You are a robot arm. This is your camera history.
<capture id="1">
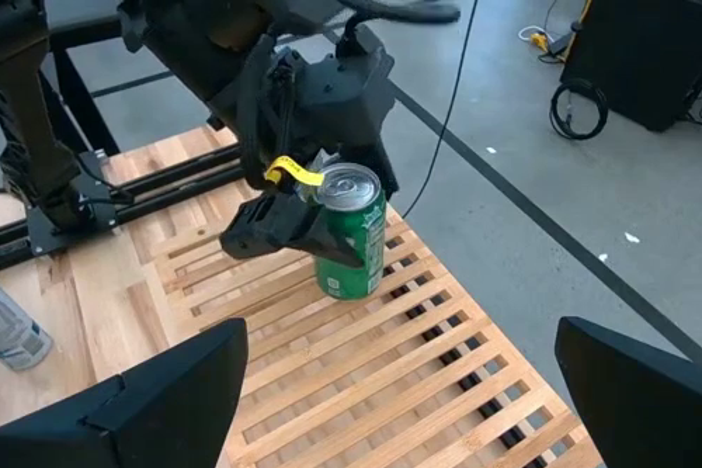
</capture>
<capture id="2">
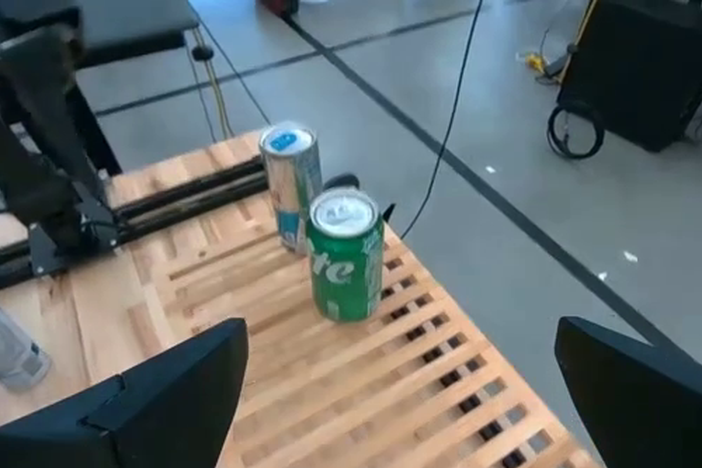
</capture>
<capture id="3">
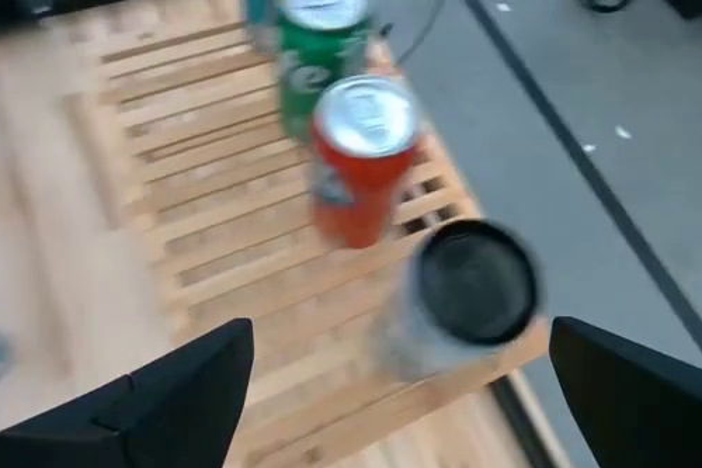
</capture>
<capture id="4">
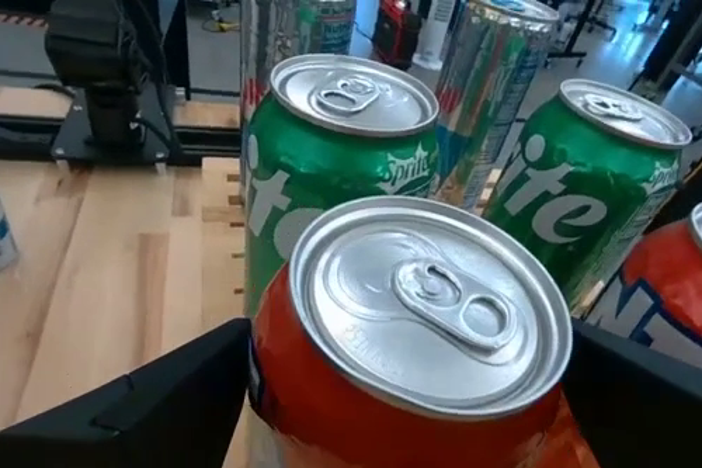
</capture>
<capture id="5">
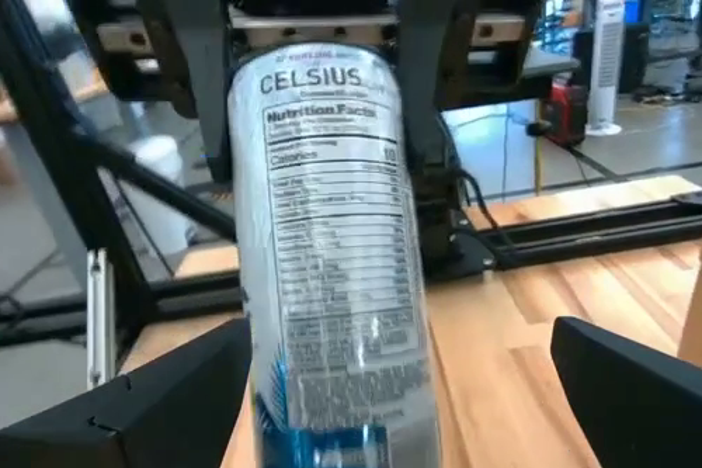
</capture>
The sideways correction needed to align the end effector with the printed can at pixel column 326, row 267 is 0.021 meters left.
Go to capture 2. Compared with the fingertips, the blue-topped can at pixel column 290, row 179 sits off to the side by 0.080 meters left.
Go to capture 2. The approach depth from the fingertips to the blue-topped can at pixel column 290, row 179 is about 0.325 meters.
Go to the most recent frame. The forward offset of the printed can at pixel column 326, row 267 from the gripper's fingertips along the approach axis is 0.020 meters.
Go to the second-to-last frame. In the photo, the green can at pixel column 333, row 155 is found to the left of the gripper.
